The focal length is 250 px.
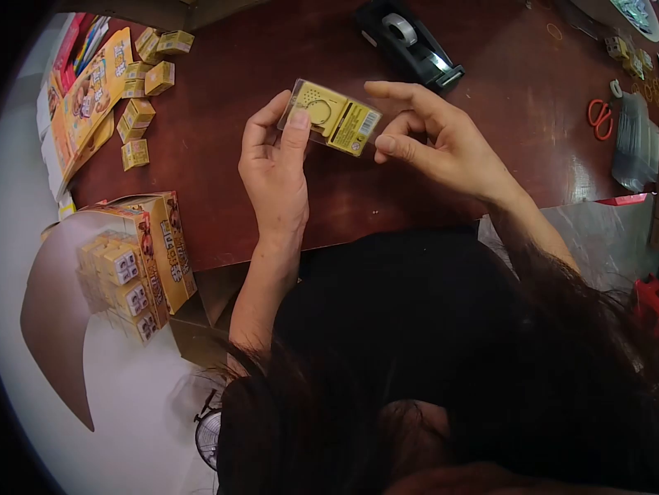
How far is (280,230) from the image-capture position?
23.9cm

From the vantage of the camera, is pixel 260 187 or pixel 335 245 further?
pixel 335 245

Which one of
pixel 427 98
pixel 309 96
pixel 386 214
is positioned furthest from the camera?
pixel 386 214

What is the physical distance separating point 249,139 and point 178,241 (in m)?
0.289

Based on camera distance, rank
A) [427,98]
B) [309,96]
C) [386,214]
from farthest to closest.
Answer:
[386,214]
[309,96]
[427,98]

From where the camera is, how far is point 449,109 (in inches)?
6.57

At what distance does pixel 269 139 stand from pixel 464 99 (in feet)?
0.854

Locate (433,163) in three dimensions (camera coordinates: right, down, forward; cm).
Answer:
(8.4, -7.0, 18.9)

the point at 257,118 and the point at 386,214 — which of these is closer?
the point at 257,118

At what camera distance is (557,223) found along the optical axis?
2.820ft

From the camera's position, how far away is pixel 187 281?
0.434m

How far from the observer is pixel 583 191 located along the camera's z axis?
0.862 ft

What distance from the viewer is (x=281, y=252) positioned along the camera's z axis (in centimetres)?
25.6

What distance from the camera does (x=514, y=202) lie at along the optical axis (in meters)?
0.187

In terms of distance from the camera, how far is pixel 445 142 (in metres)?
0.183

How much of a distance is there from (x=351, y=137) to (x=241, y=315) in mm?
250

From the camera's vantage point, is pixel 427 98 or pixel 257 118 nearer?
pixel 427 98

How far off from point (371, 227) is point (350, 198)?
54 mm

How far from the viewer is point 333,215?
1.193ft

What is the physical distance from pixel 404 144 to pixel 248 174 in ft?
0.476

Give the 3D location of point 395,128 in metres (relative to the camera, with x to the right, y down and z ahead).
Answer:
(0.057, -0.109, 0.207)

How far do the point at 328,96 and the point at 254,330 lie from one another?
0.269 meters

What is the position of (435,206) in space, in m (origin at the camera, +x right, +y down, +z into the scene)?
(0.162, -0.064, 0.361)
